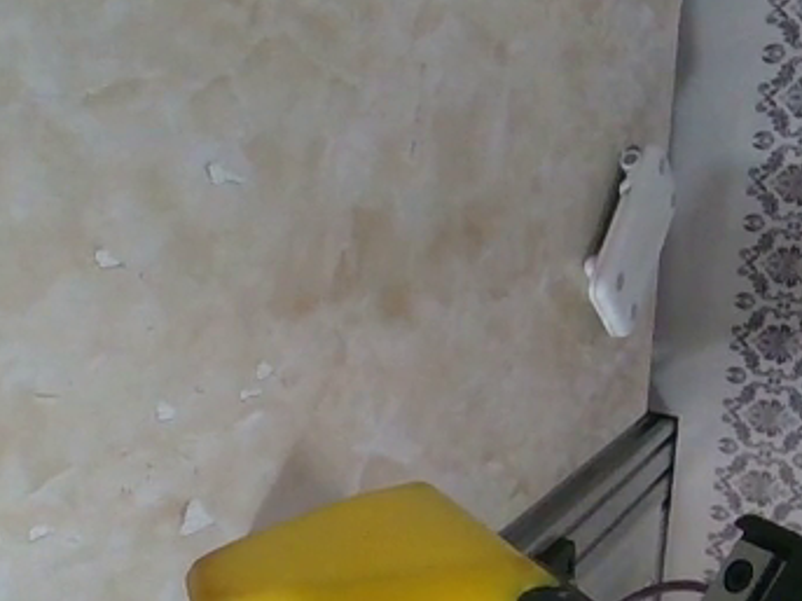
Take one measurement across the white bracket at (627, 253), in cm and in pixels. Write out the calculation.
Actual size: about 11.1 cm
Opposite edges: (603, 323), (663, 151)
Size in the image = sqrt((663 - 603)^2 + (323 - 151)^2) = 182 px
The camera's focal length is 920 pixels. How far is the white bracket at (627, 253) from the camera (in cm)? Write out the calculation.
Depth = focal length * actual size / size in the image = 920 * 11.1 / 182 = 56.1 cm
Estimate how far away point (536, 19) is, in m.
0.449
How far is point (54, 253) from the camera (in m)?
0.253
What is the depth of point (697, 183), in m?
0.698
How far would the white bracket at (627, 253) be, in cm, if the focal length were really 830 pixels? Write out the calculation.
Depth = focal length * actual size / size in the image = 830 * 11.1 / 182 = 50.6 cm
